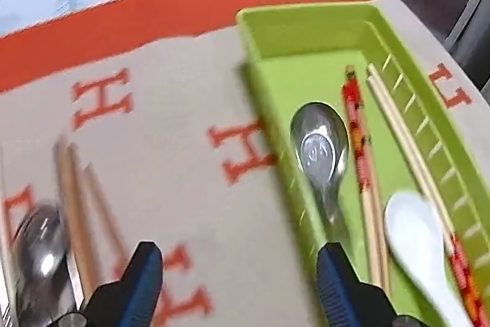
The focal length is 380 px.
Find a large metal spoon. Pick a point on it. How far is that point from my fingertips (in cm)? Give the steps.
Where the fingertips would meet: pixel (234, 255), depth ≈ 13.1 cm
Large metal spoon: pixel (320, 138), depth ≈ 24.4 cm
Ahead = object depth - fingertip depth = 24.4 - 13.1 = 11.3 cm
Right of the fingertips ≈ 5.7 cm
Down from the fingertips ≈ -4.7 cm
Total distance = sqrt(ahead^2 + right^2 + down^2) = sqrt(11.3^2 + 5.7^2 + (-4.7)^2) = 13.5 cm
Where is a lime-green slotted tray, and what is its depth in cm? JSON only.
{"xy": [299, 47], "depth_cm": 29.6}
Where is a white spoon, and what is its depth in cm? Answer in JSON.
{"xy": [415, 238], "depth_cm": 21.0}
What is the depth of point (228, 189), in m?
0.24
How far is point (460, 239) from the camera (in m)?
0.21
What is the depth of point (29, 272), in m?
0.20
